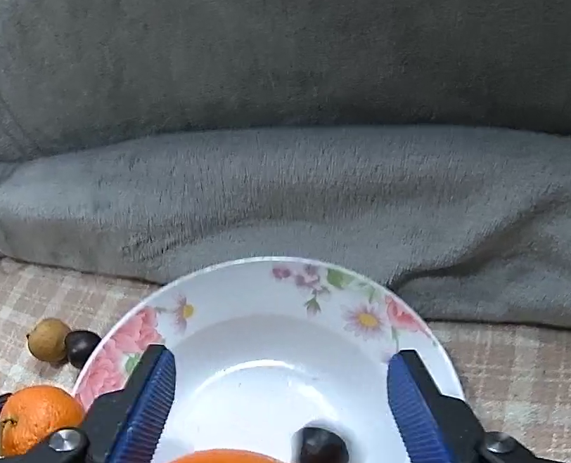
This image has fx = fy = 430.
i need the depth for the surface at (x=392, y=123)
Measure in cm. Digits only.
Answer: 19.6
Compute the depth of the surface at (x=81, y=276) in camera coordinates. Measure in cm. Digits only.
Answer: 28.5
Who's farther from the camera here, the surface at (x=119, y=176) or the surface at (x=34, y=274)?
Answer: surface at (x=34, y=274)
